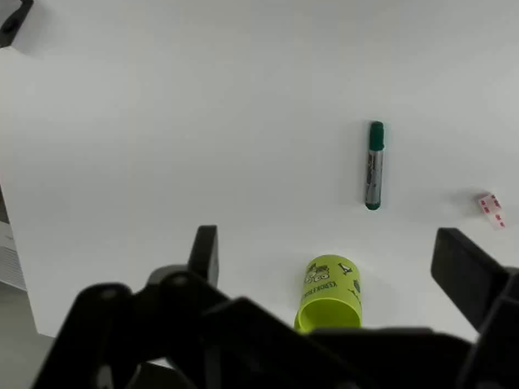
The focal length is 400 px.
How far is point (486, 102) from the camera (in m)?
0.46
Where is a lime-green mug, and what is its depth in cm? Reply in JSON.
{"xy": [331, 296], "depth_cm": 53.4}
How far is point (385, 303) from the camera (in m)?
0.63
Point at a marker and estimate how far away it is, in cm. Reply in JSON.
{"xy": [375, 141], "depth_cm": 49.7}
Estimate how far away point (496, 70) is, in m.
0.45
